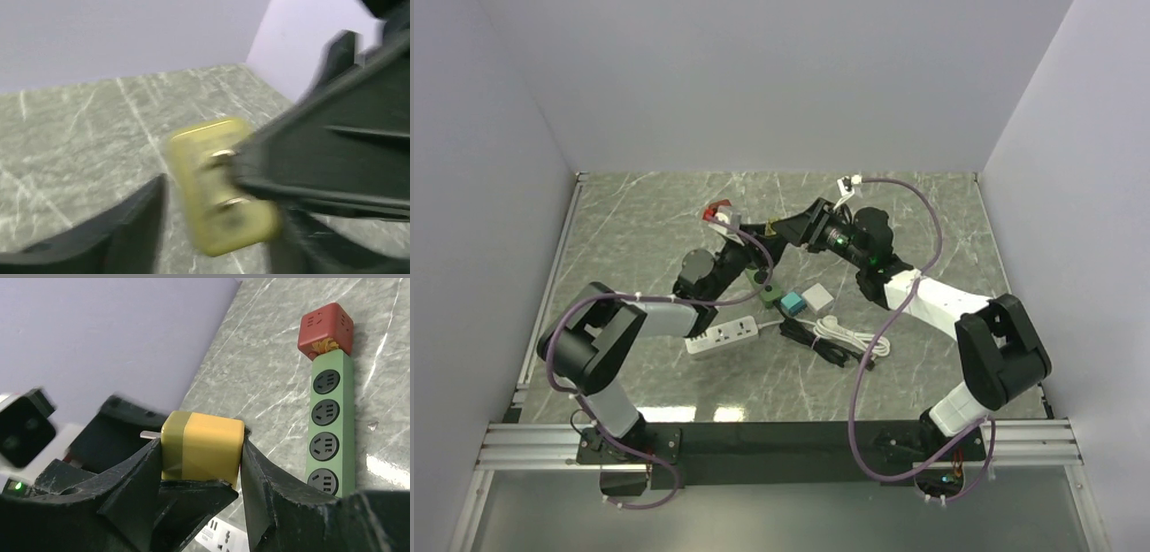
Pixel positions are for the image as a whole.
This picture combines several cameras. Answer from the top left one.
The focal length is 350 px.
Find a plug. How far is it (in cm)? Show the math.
Position in the image: (218, 187)
Opposite edges: (202, 124), (241, 247)
Apparent size = √((241 − 202)² + (247 − 124)²) = 129 px
Physical size ≈ 3.9 cm
Depth = focal length × physical size ÷ apparent size = 350 × 3.9 ÷ 129 = 10.6 cm
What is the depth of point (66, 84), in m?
0.515
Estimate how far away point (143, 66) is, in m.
0.607
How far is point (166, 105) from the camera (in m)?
0.568
